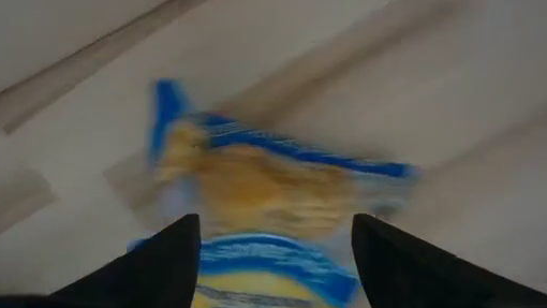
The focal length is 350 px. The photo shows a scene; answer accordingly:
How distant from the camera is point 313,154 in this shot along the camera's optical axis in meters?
0.179

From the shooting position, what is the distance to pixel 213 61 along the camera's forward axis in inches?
7.06

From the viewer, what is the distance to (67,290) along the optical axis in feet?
0.189

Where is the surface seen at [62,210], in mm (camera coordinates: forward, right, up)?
(192, -123, -33)

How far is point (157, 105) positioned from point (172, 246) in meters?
0.108

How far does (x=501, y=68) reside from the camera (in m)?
0.202

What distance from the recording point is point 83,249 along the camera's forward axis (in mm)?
201

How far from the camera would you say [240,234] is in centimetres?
15.7

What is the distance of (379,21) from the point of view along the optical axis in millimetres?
185

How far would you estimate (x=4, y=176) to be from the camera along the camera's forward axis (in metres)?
0.181

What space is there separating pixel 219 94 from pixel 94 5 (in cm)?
7.3

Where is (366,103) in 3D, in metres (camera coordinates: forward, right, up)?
(0.197, 0.051, 0.028)

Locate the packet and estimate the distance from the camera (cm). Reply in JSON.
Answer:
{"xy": [269, 193], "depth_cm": 15.6}

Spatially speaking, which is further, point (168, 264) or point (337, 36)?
point (337, 36)

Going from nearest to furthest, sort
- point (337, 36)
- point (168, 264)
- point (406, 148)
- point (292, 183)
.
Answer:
point (168, 264) < point (292, 183) < point (337, 36) < point (406, 148)

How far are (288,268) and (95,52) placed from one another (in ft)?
0.472

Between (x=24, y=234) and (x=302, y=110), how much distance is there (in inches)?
7.04
